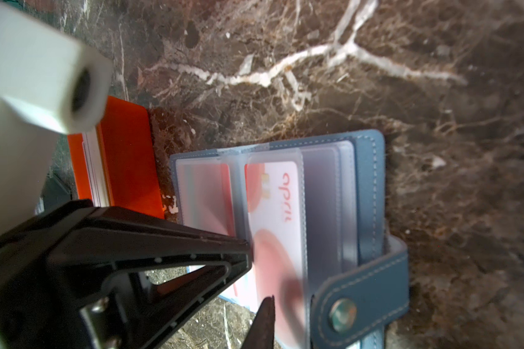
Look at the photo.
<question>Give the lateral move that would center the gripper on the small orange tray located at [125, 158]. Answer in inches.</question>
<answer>5.3 inches left or so.</answer>
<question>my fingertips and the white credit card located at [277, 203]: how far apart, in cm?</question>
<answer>About 4.5 centimetres from the white credit card located at [277, 203].</answer>
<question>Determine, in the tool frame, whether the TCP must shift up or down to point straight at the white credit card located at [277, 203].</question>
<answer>In the end effector's frame, the vertical direction toward the white credit card located at [277, 203] is up.</answer>
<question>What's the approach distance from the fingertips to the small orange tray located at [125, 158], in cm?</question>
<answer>10.3 centimetres more.</answer>
